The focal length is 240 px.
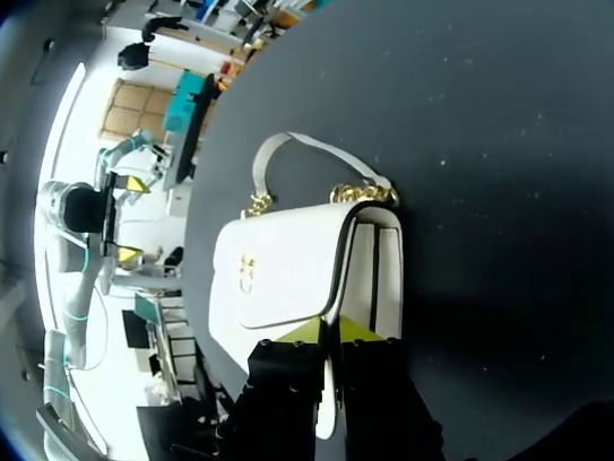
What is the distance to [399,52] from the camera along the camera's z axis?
151mm

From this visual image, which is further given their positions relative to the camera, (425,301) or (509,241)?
(425,301)

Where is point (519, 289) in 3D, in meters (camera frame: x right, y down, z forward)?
(0.103, 0.030, 0.080)

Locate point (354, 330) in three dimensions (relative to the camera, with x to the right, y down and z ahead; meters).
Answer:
(0.019, 0.042, 0.093)

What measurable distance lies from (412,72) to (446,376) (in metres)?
0.21

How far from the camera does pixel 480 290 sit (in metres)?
0.10

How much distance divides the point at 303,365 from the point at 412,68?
0.20 metres

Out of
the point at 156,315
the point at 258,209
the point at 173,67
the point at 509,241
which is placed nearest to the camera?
the point at 509,241

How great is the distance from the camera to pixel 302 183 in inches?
8.96

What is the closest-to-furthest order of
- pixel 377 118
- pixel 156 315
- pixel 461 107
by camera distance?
pixel 461 107 → pixel 377 118 → pixel 156 315

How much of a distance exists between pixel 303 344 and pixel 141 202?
305.4 cm

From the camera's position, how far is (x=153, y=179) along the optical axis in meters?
1.85

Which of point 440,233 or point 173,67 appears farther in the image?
point 173,67

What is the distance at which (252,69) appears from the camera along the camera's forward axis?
0.45m

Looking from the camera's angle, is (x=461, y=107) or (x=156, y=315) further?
(x=156, y=315)

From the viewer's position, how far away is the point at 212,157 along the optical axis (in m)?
0.54

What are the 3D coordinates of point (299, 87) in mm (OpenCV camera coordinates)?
(-14, -180, 264)

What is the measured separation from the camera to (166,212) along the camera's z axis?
8.446 ft

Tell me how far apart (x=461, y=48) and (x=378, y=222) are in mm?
147

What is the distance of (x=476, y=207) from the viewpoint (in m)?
0.10

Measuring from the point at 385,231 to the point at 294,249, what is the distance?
0.179 feet

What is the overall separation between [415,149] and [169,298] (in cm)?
259.7

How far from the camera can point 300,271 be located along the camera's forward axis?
13.4cm
